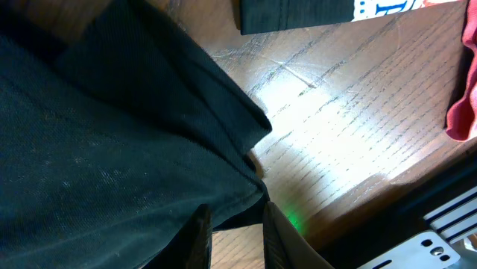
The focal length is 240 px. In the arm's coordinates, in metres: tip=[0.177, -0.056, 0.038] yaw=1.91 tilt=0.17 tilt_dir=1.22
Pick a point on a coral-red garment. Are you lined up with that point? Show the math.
Coral-red garment: pixel (460, 131)
Spot straight below the gripper: (225, 151)
Gap right in the image: about 0.142 m
Gap up in the image: about 0.007 m
Image right, in the arm's axes = (cos(yaw), sin(yaw)) = (cos(1.91), sin(1.91)) = (-0.333, 0.943)
Image up, in the arm's axes = (-sin(yaw), cos(yaw)) = (-0.943, -0.333)
Move = gap right * image right + gap up * image up = 0.142 * (-0.333, 0.943) + 0.007 * (-0.943, -0.333) = (-0.054, 0.132) m
Goal = tip + move = (0.177, -0.056) + (-0.054, 0.132) = (0.123, 0.076) m
Length of the move = sqrt((-0.054)^2 + 0.132^2) = 0.143 m
Lined up (within 0.02 m)? 0.143 >= 0.02, so no
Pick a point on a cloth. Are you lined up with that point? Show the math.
Cloth: pixel (133, 127)
Spot straight below the gripper: (225, 151)
Gap right in the image: about -0.045 m
Gap up in the image: about 0.021 m
Image right, in the arm's axes = (cos(yaw), sin(yaw)) = (cos(1.91), sin(1.91)) = (-0.333, 0.943)
Image up, in the arm's axes = (-sin(yaw), cos(yaw)) = (-0.943, -0.333)
Move = gap right * image right + gap up * image up = -0.045 * (-0.333, 0.943) + 0.021 * (-0.943, -0.333) = (-0.005, -0.049) m
Goal = tip + move = (0.177, -0.056) + (-0.005, -0.049) = (0.172, -0.105) m
Length of the move = sqrt((-0.005)^2 + (-0.049)^2) = 0.049 m
Lined up (within 0.02 m)? 0.049 >= 0.02, so no
